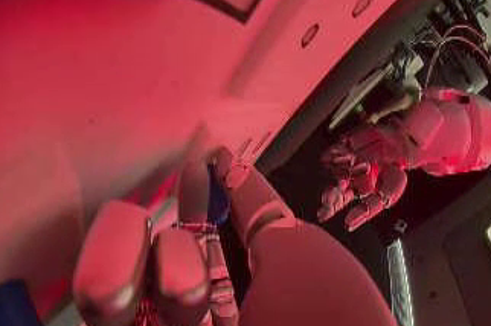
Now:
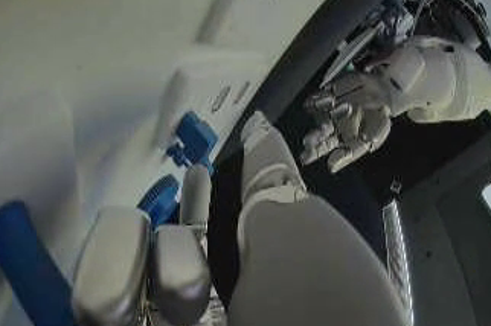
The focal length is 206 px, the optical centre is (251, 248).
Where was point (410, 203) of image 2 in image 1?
[415, 243]
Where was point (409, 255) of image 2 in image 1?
[413, 297]
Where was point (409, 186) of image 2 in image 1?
[414, 226]
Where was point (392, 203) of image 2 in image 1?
[397, 242]
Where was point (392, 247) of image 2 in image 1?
[397, 290]
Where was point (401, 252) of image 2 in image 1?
[406, 294]
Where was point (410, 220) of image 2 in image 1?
[415, 260]
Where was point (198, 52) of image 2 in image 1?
[224, 105]
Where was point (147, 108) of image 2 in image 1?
[165, 164]
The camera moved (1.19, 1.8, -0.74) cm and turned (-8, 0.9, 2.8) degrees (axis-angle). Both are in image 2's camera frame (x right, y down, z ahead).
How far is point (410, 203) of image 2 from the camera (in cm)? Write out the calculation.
In image 1: (415, 243)
Lens distortion: too large to triangulate
Estimated depth ~ 220.3 cm
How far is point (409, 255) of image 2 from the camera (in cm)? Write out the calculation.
In image 1: (413, 297)
Lens distortion: too large to triangulate
Estimated depth ~ 185.8 cm
